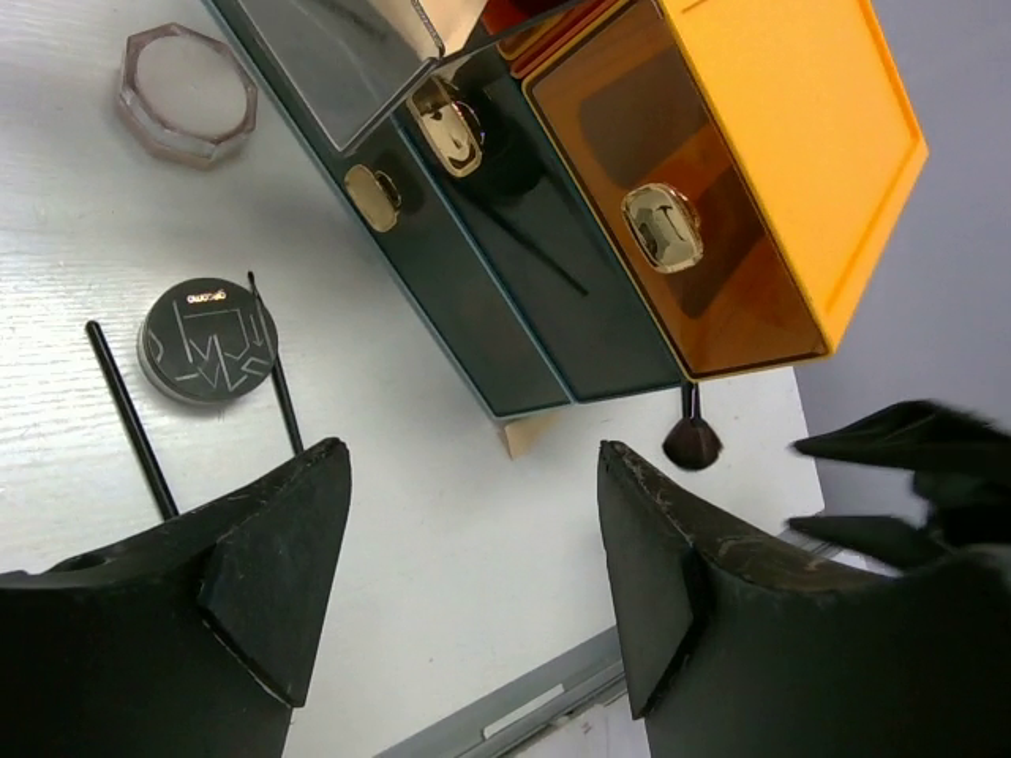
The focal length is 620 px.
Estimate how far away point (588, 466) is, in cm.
49.0
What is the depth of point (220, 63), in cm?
32.7
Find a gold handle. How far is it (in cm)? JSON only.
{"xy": [661, 217], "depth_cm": 24.9}
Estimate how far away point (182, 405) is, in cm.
31.4
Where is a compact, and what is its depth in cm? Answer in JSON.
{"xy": [209, 332], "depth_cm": 30.2}
